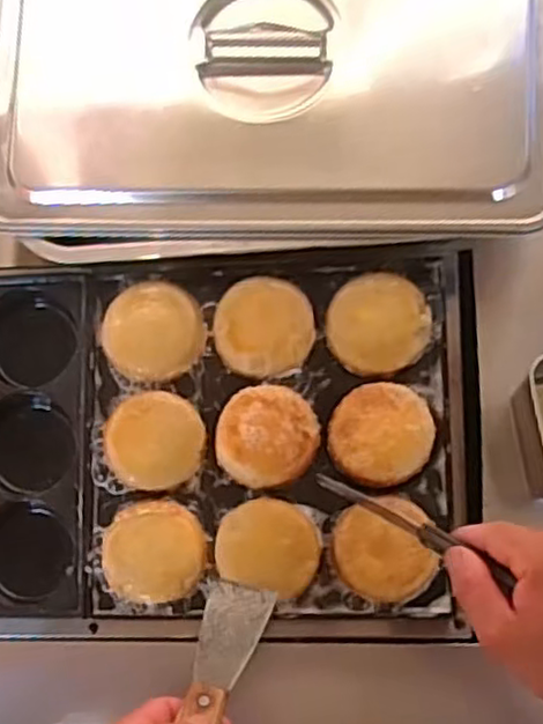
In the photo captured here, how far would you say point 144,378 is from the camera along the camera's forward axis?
1.942 feet

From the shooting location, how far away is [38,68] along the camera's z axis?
2.123ft

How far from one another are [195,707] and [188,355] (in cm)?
26.8

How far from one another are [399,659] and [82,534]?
539 mm

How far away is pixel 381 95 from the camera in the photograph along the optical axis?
63.5 cm

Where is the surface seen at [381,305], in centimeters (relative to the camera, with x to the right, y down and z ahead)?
(8.0, -3.4, 60.3)

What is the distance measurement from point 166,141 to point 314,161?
4.56 inches

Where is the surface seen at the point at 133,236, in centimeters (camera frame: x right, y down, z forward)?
(-10.8, -8.9, 61.8)

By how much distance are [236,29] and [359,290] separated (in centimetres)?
21.6

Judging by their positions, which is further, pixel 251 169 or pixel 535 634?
pixel 251 169

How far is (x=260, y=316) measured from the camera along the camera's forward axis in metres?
0.595

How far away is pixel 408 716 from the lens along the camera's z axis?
87.3 cm

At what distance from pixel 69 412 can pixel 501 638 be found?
1.222 ft

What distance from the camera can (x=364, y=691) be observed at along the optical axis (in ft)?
3.003

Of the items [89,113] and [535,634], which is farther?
[89,113]

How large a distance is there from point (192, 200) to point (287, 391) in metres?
0.172

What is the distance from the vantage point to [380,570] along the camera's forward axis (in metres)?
0.540

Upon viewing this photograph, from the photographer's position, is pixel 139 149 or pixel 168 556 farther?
pixel 139 149

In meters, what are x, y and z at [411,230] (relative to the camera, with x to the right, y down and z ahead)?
(0.104, -0.090, 0.628)

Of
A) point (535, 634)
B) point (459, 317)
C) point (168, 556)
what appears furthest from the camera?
point (459, 317)

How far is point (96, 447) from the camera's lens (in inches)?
23.13

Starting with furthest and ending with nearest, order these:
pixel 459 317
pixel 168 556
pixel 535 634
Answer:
1. pixel 459 317
2. pixel 168 556
3. pixel 535 634

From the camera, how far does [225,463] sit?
577 mm
